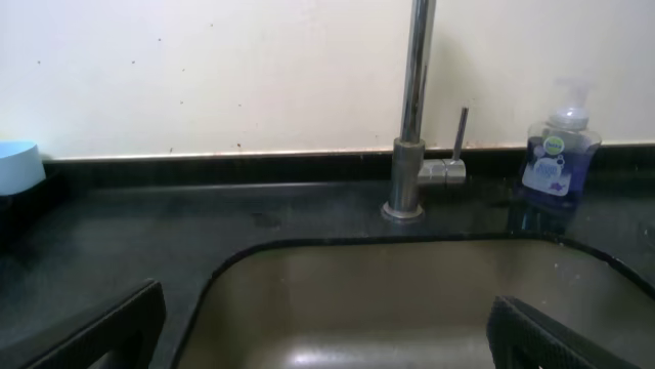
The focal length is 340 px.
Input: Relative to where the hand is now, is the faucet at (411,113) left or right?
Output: right
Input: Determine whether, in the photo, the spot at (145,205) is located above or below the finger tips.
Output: Above
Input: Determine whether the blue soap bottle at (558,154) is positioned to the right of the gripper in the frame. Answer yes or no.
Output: Yes
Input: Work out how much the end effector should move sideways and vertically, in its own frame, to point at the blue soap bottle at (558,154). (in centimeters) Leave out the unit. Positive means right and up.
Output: (27.8, -8.0)
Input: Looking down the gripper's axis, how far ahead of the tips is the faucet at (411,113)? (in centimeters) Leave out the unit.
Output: 29.1
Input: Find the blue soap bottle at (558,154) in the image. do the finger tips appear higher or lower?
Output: Lower
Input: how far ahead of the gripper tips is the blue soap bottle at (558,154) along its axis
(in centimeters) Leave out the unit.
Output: 31.4
